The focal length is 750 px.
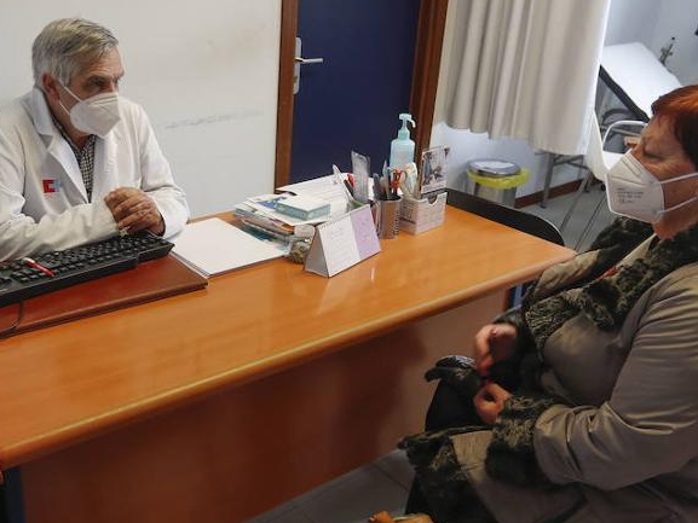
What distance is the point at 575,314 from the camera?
1504mm

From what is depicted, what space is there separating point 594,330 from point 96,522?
3.30ft

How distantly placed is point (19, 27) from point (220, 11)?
0.79 meters

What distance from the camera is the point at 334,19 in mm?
3281

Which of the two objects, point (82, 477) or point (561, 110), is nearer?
point (82, 477)

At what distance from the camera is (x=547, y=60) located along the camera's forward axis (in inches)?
134

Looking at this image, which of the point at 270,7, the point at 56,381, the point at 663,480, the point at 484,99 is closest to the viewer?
the point at 56,381

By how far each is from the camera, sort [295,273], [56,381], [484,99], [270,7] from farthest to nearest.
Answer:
[484,99], [270,7], [295,273], [56,381]

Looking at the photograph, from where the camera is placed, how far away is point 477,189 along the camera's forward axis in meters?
4.30

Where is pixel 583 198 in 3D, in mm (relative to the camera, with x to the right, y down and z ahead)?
(1476, -410, 5025)

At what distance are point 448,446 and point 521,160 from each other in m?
3.47

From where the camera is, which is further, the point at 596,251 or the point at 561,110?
the point at 561,110

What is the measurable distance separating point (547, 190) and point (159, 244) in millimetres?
3558

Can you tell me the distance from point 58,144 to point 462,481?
124 centimetres

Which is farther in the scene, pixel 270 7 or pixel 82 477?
pixel 270 7

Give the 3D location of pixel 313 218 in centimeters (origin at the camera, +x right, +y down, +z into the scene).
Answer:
(-10, -11, 190)

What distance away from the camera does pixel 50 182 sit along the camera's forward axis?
186 cm

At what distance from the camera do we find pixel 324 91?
3.40m

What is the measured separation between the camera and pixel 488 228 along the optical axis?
2.13 m

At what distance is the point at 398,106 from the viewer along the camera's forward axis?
3.78 m

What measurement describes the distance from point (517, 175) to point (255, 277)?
2594mm

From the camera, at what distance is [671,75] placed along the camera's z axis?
183 inches

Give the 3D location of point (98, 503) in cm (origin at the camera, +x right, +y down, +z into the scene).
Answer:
(-48, 46, 139)
